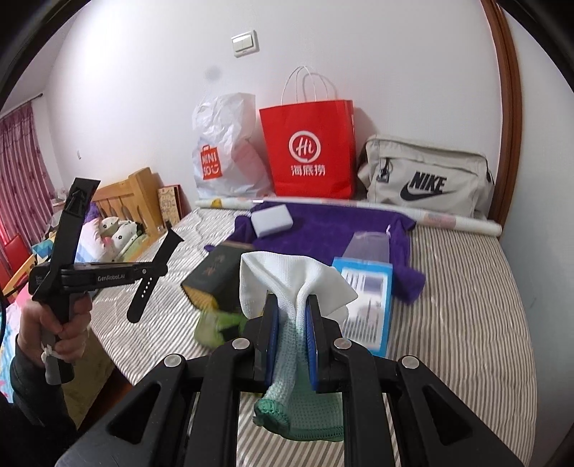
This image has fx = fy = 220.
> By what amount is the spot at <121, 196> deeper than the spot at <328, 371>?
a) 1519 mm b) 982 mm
b)
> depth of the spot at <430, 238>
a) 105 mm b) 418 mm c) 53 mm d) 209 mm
b)
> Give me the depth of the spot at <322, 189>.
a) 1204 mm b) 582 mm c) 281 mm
b)
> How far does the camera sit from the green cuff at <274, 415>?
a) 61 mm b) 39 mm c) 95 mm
a)
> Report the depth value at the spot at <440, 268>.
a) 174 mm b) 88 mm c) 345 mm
c)
